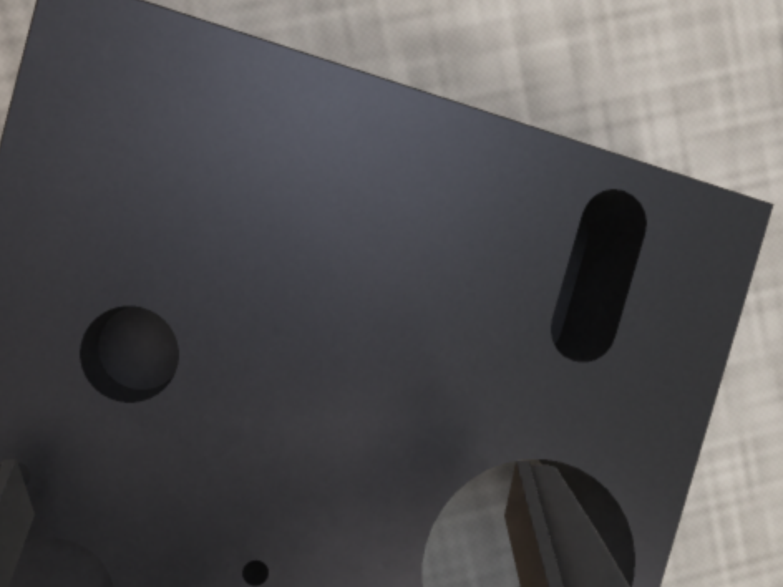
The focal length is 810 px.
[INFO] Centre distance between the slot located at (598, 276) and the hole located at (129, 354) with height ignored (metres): 0.103
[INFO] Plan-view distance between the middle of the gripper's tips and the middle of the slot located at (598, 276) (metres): 0.084
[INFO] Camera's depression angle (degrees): 78
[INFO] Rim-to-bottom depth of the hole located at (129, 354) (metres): 0.026
